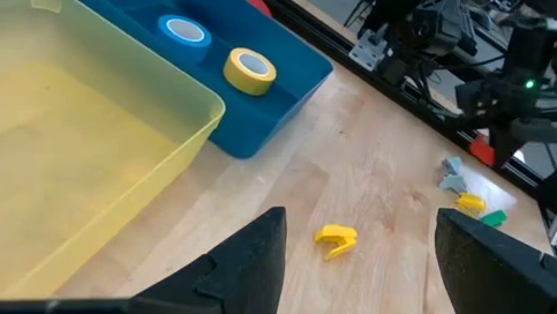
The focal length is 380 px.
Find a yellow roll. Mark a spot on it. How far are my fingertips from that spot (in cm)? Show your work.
Where the fingertips would meet: at (358, 219), depth ≈ 11.0 cm
Yellow roll: at (249, 73), depth ≈ 44.1 cm
Ahead = object depth - fingertip depth = 44.1 - 11.0 = 33.1 cm
Right of the fingertips ≈ -9.7 cm
Down from the fingertips ≈ -11.4 cm
Distance = √(ahead² + right² + down²) = √(33.1² + (-9.7)² + (-11.4)²) = 36.3 cm
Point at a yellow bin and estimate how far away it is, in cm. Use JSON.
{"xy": [85, 121], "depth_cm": 31.6}
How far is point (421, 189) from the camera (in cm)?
51.0
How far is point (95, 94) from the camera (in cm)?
33.9
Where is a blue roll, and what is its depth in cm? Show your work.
Position in the image: (190, 36)
Edges: (166, 15), (207, 52)
Size in pixels = √((207 - 166)² + (52 - 15)²) = 55 px
Physical size ≈ 6.3 cm
Depth = focal length · physical size / size in pixels = 380 · 6.3 / 55 = 43.5 cm
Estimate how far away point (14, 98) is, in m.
0.295
